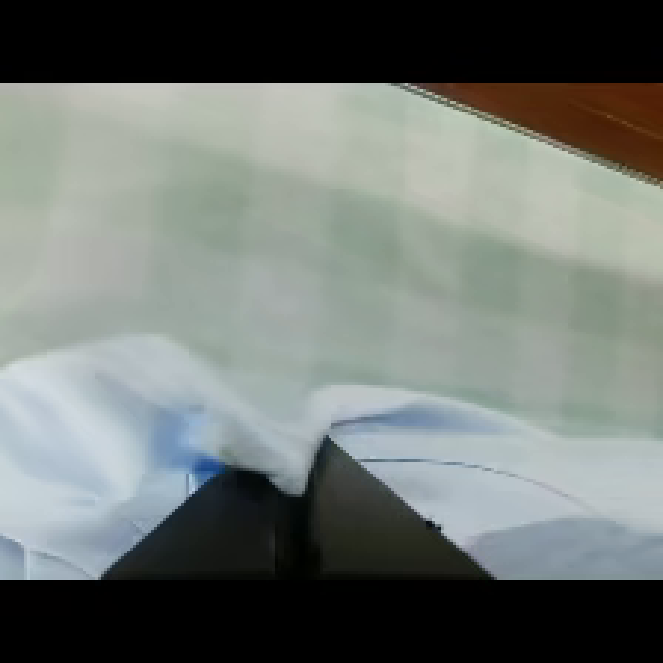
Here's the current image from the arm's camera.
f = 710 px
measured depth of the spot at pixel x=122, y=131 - 28.0 centimeters
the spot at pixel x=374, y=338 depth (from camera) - 33.0 centimeters
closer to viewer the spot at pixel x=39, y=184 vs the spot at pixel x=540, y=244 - The spot at pixel x=39, y=184
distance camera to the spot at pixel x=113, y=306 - 27.6 centimeters
